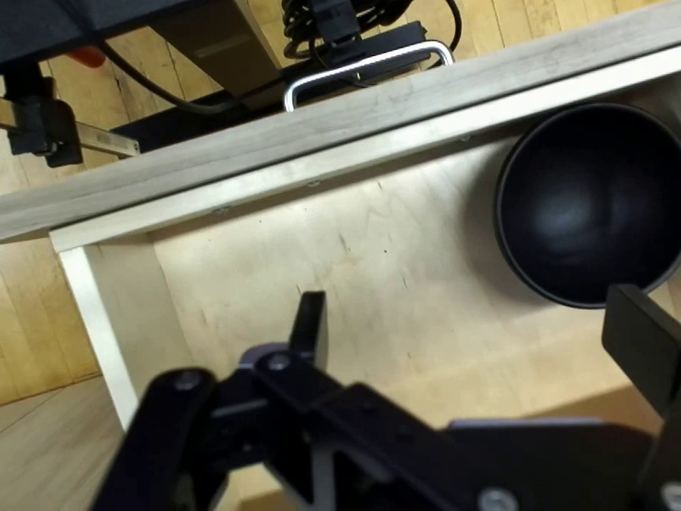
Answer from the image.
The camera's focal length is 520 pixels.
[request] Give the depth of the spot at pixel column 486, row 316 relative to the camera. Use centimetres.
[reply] ~36.6 cm
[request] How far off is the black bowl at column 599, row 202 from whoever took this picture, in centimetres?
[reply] ~33.6 cm
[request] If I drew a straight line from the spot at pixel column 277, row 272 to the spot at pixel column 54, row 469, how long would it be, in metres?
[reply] ~0.424 m
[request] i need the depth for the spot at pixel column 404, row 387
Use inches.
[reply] ~14.7 in
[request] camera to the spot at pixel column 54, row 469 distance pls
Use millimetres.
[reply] ~598 mm
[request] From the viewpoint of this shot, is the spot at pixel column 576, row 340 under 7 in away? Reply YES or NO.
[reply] NO
